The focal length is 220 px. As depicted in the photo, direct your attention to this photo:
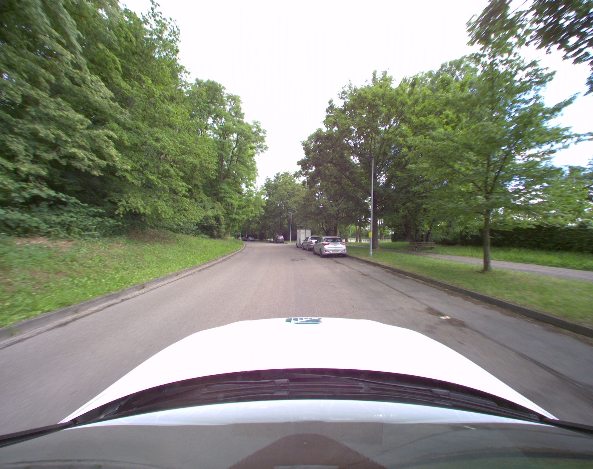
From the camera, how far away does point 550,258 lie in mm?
11395

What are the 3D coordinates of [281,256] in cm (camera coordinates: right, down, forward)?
(-136, 169, 1609)

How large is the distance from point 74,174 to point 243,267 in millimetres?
8804

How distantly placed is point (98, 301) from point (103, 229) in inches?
249

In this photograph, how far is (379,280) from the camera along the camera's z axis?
24.4 ft

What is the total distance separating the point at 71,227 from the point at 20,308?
216 inches

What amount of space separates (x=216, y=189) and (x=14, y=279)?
25.2 meters

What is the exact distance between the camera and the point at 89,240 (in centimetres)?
856

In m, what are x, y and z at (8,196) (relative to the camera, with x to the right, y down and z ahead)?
(-8.25, -1.01, 6.27)

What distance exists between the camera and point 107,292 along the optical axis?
17.8ft

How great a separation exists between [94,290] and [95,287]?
100 millimetres

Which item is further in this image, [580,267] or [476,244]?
[476,244]

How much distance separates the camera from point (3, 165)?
5852 millimetres

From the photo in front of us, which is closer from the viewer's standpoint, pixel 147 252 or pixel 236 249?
pixel 147 252

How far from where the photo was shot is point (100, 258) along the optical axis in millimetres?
7363

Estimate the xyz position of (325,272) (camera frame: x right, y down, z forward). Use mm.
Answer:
(1013, 1615, 9197)

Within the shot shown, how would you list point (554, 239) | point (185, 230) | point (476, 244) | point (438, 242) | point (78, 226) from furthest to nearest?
point (438, 242) → point (476, 244) → point (185, 230) → point (554, 239) → point (78, 226)

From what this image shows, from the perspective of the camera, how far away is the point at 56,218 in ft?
24.7

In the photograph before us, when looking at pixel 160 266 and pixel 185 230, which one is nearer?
pixel 160 266

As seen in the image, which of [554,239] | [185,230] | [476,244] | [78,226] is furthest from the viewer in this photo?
[476,244]

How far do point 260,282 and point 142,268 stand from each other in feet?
14.6

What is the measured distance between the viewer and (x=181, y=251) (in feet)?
41.7

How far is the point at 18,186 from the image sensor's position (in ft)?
20.7
